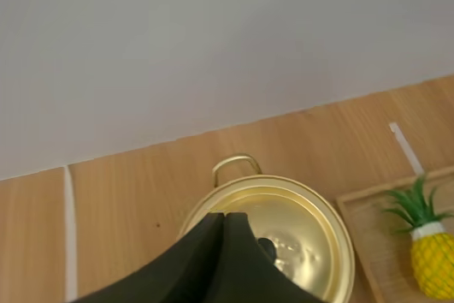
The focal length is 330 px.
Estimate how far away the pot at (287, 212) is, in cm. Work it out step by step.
True size ≈ 15.8 cm
Edge pixels: (210, 193), (354, 262)
Size in pixels = sqrt((354 - 210)^2 + (262 - 193)^2) = 160 px
Distance = focal length * true size / size in pixels = 330 * 15.8 / 160 = 32.6 cm
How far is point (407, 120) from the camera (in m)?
0.484
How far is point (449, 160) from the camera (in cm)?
45.0
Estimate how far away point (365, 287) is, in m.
0.367
